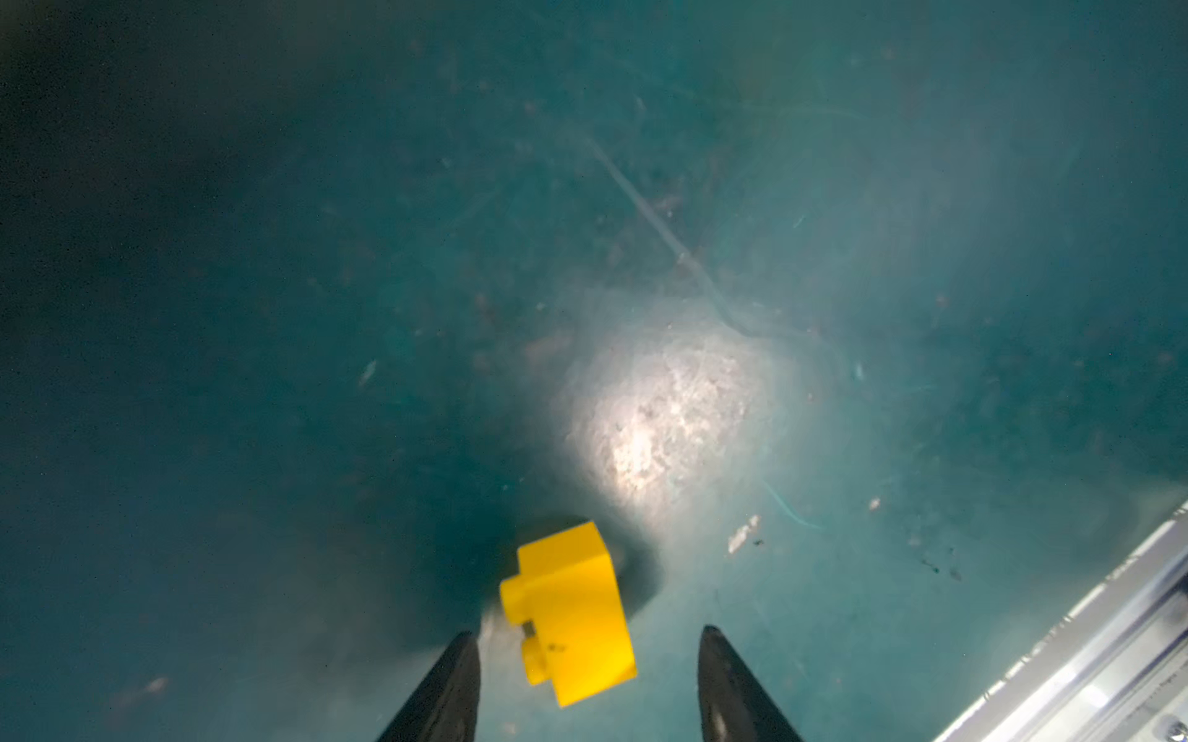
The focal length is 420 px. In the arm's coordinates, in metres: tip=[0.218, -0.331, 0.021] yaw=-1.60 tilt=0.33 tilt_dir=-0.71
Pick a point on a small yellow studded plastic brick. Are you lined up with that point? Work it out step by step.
Small yellow studded plastic brick: at (573, 616)
Going straight down, the gripper lands at: (583, 633)
Error right in the image ≈ -0.003 m
Error up in the image ≈ 0.008 m
Image right, in the arm's axes = (cos(yaw), sin(yaw)) = (cos(-1.60), sin(-1.60)) = (-0.029, -1.000)
Image up, in the arm's axes = (-sin(yaw), cos(yaw)) = (1.000, -0.029)
Move = error right × image right + error up × image up = -0.003 × (-0.029, -1.000) + 0.008 × (1.000, -0.029) = (0.008, 0.003) m
New position = tip + move = (0.218, -0.331) + (0.008, 0.003) = (0.226, -0.328) m
Length of the move = √(0.008² + 0.003²) = 0.009 m
Lined up (within 0.02 m)? 0.009 < 0.02, so yes
